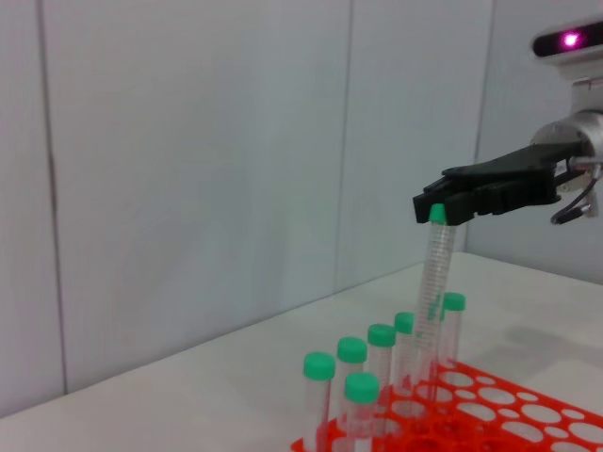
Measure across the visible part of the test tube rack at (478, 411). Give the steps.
True span ≈ 15.2 cm
Edge pixels: (390, 407), (575, 407)
Apparent span = 575 - 390 = 185 px
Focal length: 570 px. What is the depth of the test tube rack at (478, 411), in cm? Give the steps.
Distance from the camera = focal length · true span / apparent span = 570 · 15.2 / 185 = 46.8 cm
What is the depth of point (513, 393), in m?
0.481
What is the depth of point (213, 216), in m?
0.623
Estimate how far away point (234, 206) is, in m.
0.642
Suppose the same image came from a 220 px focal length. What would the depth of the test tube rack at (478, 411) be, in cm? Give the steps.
Distance from the camera = focal length · true span / apparent span = 220 · 15.2 / 185 = 18.1 cm
